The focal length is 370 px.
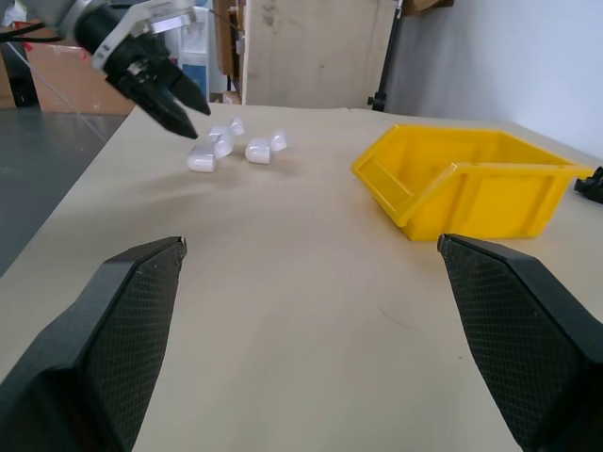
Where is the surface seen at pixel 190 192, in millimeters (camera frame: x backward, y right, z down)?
(-367, -105, -33)

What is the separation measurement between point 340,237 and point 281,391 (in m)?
0.163

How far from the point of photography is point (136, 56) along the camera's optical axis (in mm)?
340

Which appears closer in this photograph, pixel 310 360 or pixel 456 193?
pixel 310 360

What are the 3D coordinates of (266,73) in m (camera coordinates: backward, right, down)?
(-0.965, -0.080, -0.397)

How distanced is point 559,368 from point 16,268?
296mm

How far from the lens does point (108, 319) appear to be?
6.2 cm

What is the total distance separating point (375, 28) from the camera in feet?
3.071

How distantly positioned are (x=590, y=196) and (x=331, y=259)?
384 mm

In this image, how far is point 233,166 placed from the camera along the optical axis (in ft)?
1.439

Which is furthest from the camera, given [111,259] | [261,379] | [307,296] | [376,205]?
[376,205]

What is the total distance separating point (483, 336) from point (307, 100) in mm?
995

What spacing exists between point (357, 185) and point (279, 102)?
0.654 meters

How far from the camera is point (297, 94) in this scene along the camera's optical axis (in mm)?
997

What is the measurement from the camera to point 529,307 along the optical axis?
2.65 inches

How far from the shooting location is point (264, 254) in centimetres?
28.7

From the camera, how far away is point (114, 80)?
1.141 feet

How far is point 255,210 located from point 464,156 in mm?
247

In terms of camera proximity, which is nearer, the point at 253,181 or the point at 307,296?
the point at 307,296

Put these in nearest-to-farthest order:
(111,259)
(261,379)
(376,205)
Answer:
(111,259), (261,379), (376,205)

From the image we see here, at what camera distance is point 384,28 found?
939 mm

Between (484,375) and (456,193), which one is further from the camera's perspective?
(456,193)

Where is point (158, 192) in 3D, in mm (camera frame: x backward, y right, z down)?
(-359, -134, -32)
